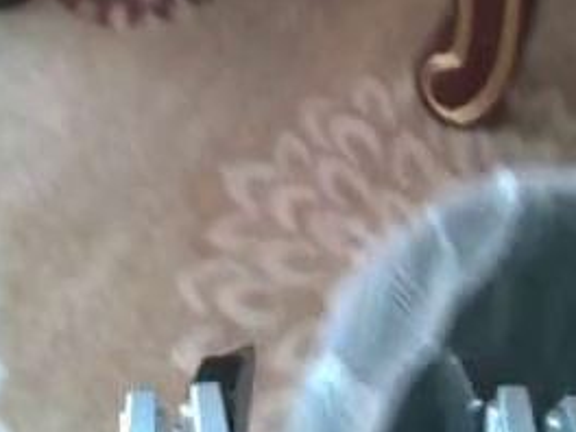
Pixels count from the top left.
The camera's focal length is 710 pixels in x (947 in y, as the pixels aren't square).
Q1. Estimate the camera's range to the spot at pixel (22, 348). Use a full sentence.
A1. The distance from the camera to the spot at pixel (22, 348) is 59.0 cm.

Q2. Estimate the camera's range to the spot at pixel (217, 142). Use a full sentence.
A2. The distance from the camera to the spot at pixel (217, 142) is 70.6 cm.

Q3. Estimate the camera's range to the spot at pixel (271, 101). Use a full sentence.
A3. The distance from the camera to the spot at pixel (271, 101) is 73.6 cm.

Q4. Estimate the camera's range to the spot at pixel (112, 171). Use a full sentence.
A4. The distance from the camera to the spot at pixel (112, 171) is 68.8 cm.

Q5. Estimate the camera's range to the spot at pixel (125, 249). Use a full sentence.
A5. The distance from the camera to the spot at pixel (125, 249) is 63.8 cm.

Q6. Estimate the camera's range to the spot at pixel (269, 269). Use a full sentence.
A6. The distance from the camera to the spot at pixel (269, 269) is 62.8 cm.

